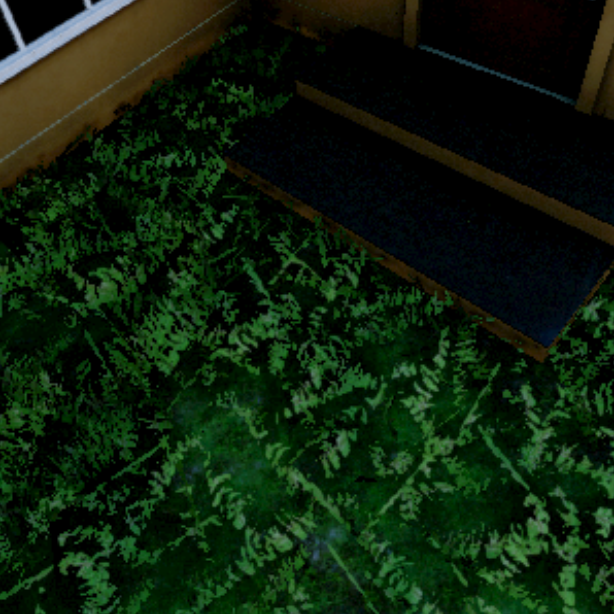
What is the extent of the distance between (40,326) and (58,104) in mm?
2150

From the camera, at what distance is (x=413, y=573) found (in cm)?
414

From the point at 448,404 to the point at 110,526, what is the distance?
226 cm

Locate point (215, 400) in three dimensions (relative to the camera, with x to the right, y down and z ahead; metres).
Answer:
(-0.67, 0.61, 4.72)

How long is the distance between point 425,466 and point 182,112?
4.07 meters

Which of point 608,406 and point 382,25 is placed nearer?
point 608,406

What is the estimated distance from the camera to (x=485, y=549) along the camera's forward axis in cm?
418

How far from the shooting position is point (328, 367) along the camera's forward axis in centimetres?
468

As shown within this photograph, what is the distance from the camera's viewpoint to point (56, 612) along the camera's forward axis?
4183 millimetres

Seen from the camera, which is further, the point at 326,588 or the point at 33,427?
the point at 33,427

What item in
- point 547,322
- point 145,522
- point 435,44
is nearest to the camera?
point 145,522

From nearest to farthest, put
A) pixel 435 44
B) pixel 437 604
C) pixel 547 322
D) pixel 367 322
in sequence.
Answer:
1. pixel 437 604
2. pixel 547 322
3. pixel 367 322
4. pixel 435 44

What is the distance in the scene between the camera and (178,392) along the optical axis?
188 inches

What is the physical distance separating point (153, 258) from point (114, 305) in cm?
50

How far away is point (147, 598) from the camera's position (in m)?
4.18

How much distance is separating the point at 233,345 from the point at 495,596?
2162mm

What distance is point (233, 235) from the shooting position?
548 centimetres

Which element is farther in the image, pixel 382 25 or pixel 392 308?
pixel 382 25

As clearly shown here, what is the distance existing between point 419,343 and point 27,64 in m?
3.93

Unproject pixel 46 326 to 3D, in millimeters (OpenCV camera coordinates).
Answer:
(-2087, 139, 5118)

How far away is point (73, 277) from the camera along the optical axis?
537cm

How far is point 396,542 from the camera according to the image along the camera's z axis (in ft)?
13.8

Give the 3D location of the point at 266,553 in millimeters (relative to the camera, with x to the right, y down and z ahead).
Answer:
(-278, 1404, 4229)
